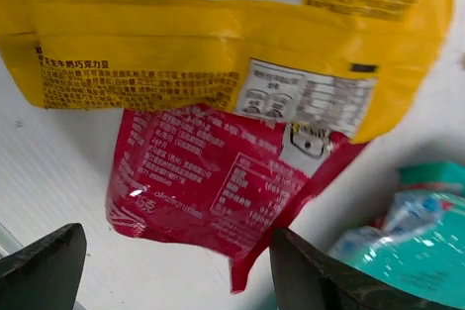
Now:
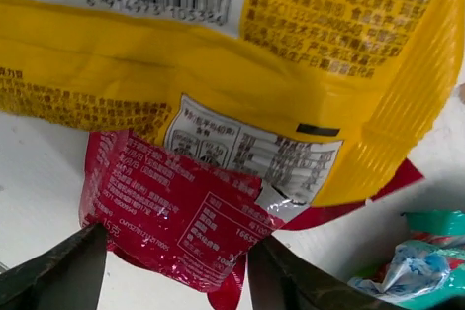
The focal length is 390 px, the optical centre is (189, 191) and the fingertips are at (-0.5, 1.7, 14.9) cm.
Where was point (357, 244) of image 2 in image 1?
[354, 197]
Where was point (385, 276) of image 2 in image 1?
[384, 220]
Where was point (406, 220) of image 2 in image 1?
[399, 176]
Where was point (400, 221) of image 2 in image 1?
[394, 177]
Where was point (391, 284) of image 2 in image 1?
[392, 227]
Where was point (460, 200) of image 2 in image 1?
[446, 159]
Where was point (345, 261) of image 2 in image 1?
[341, 215]
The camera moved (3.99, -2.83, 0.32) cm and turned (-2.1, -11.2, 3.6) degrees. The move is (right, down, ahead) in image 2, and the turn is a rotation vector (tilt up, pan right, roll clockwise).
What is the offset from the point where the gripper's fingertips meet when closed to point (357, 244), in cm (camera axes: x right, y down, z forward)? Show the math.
Match in image 1: (354, 197)
Lens distortion: small
Corrected for the turn = (354, 197) rotated by (2.1, 11.2, -3.6) degrees = (453, 168)
Parallax in x = 453 - 357 = 96 px
Pixels from centre = 453 - 189 = 264 px
Depth = (focal length · move right - pixels from centre · move ahead) / parallax = (390 · 3.99 - 264 · 0.32) / 96 = (1556.1 - 84.48) / 96 = 1471.62 / 96 = 15.3 cm
Right of the camera = (x - centre x) · depth / focal length = (357 - 189) · 15.3 / 390 = 6.6 cm
Down from the camera = (y - centre y) · depth / focal length = (244 - 191) · 15.3 / 390 = 2.1 cm
From the fingertips = (right, down, depth) - fingertips = (6.6, 2.1, 15.3) - (-0.5, 1.7, 14.9) = (7.1, 0.4, 0.4) cm
Between the fingers? no
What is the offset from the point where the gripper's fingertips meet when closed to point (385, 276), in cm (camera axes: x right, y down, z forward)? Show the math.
Match in image 1: (384, 220)
Lens distortion: small
Corrected for the turn = (384, 220) rotated by (2.1, 11.2, -3.6) degrees = (492, 192)
Parallax in x = 492 - 385 = 107 px
Pixels from centre = 492 - 189 = 303 px
Depth = (focal length · move right - pixels from centre · move ahead) / parallax = (390 · 3.99 - 303 · 0.32) / 107 = (1556.1 - 96.96) / 107 = 1459.14 / 107 = 13.6 cm
Right of the camera = (x - centre x) · depth / focal length = (385 - 189) · 13.6 / 390 = 6.8 cm
Down from the camera = (y - centre y) · depth / focal length = (276 - 191) · 13.6 / 390 = 3.0 cm
From the fingertips = (right, down, depth) - fingertips = (6.8, 3.0, 13.6) - (-0.5, 1.7, 14.9) = (7.3, 1.3, -1.3) cm
Between the fingers? no
